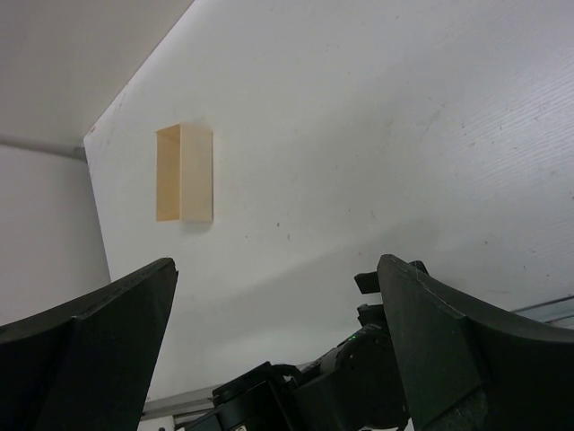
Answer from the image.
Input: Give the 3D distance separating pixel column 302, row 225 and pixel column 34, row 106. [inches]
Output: 28.2 inches.
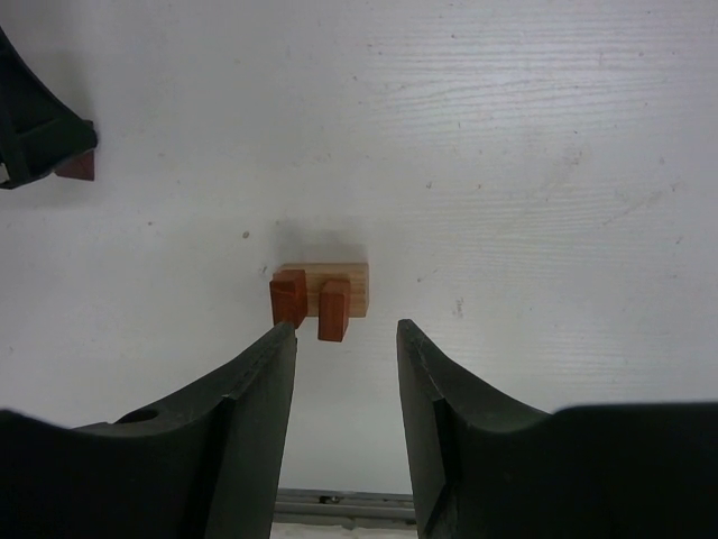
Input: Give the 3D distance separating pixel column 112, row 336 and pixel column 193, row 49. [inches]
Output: 8.5 inches.
